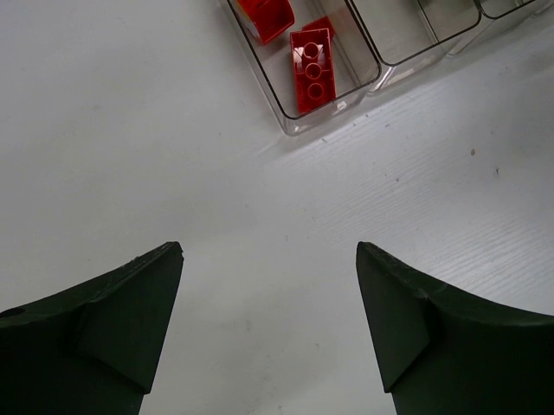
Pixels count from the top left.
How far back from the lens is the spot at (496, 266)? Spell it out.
thirty centimetres
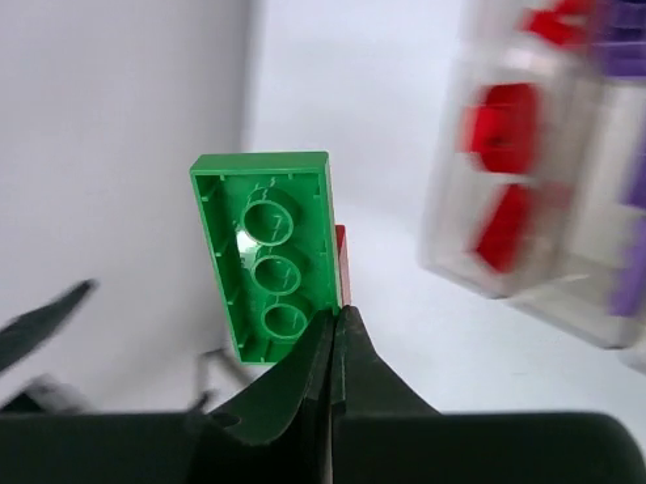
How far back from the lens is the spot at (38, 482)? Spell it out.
three centimetres
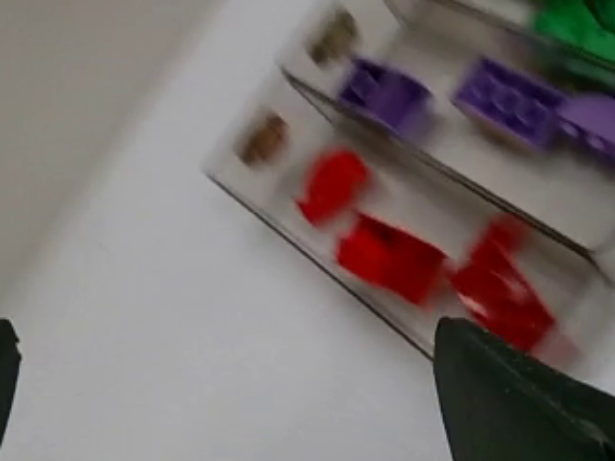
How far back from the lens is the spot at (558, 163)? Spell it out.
forty-two centimetres
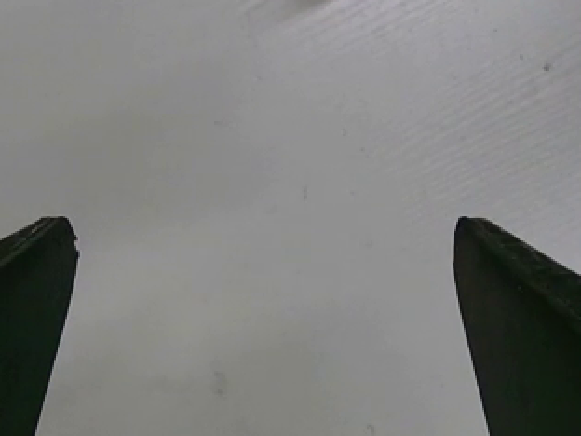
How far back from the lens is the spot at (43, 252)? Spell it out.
thirteen centimetres
